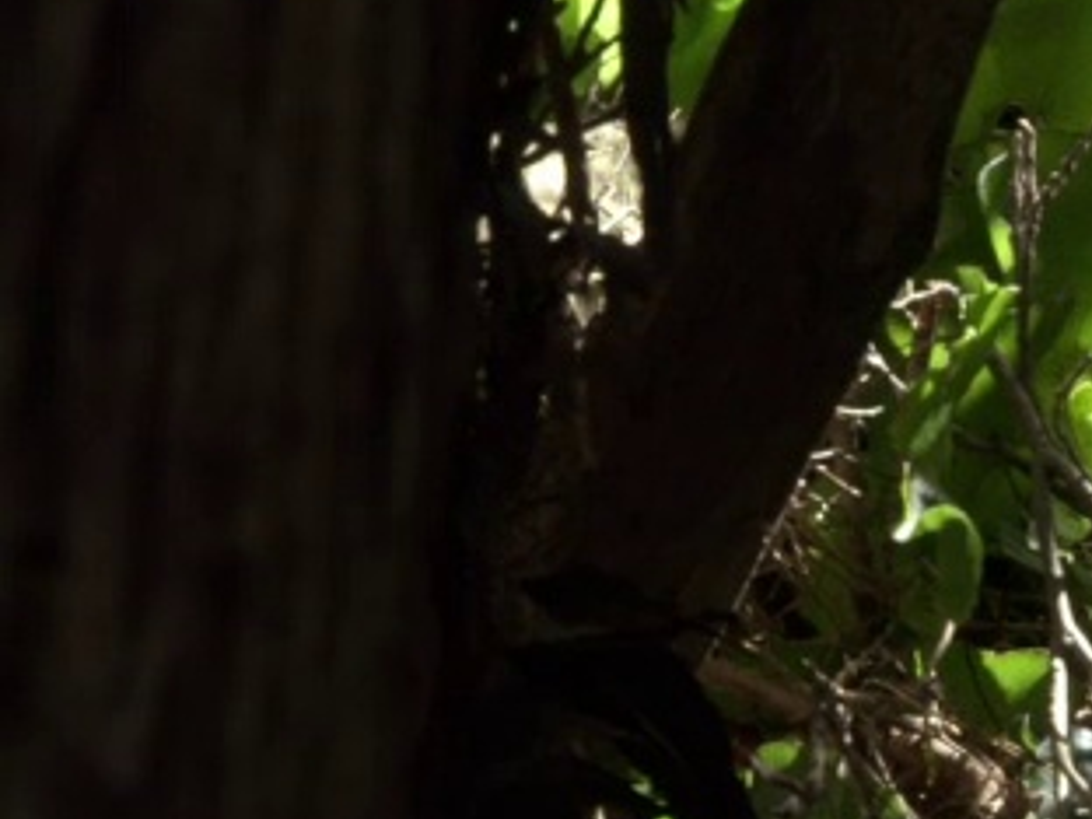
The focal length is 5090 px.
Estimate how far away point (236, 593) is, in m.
1.249
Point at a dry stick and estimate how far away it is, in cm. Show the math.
Position in the image: (1041, 474)
Opposite edges: (1020, 117), (1062, 810)
Size in the image = sqrt((1062 - 1020)^2 + (810 - 117)^2) = 694 px
Physical size: about 26.4 cm
Depth = focal length * physical size / size in the image = 5090 * 26.4 / 694 = 193.6 cm
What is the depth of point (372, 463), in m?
1.280
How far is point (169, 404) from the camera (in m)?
1.232
